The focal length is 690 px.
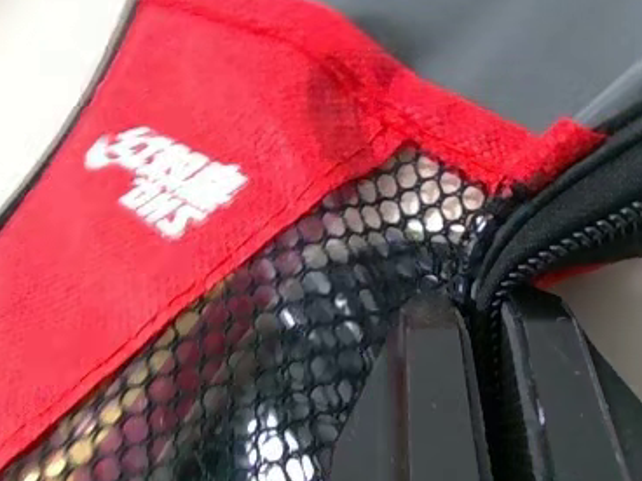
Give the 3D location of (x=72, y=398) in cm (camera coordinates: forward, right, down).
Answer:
(11.3, -3.9, 2.5)

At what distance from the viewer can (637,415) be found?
2.52 inches

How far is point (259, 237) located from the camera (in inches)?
4.30

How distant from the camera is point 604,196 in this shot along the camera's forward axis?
0.080 meters

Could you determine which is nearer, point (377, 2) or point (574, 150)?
point (574, 150)

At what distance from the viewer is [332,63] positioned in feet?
0.387

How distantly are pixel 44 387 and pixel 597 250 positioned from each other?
0.089 metres

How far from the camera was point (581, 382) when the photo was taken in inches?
2.63

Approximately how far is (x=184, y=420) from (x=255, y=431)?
0.012 meters

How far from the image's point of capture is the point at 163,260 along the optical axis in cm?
11.7

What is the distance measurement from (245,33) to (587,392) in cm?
9.5

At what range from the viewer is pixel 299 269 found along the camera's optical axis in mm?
105

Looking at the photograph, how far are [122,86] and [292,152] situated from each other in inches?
2.12

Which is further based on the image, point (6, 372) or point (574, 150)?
point (6, 372)

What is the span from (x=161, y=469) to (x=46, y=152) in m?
0.085

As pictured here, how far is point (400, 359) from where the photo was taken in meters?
0.073

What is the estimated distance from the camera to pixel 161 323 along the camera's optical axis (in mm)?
111

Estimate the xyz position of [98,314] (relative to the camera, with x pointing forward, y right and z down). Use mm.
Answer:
(119, -36, 12)

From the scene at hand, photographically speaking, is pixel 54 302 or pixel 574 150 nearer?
pixel 574 150

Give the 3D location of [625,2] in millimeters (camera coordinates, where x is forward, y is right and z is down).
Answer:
(102, 47, -37)

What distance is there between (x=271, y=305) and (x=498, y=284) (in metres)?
0.036
